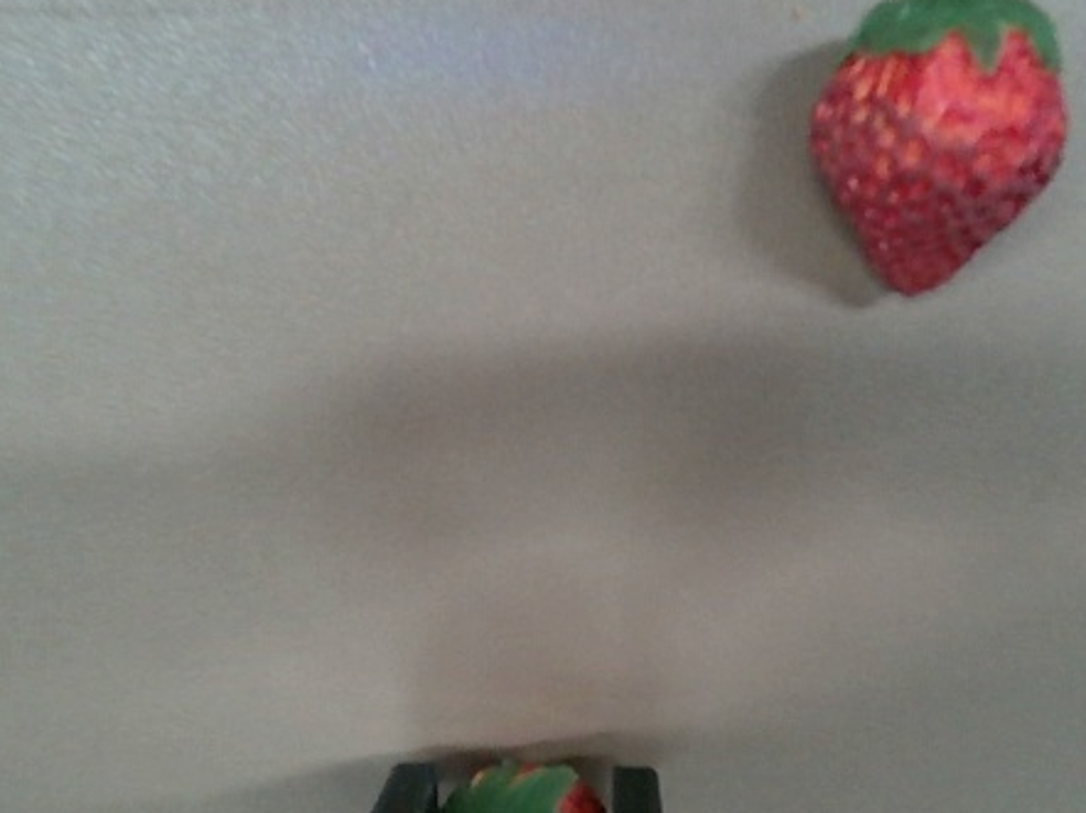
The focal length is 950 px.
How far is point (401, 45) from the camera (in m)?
0.135
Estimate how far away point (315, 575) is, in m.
0.154
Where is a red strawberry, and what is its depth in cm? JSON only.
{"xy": [937, 141], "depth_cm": 11.5}
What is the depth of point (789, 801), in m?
0.169
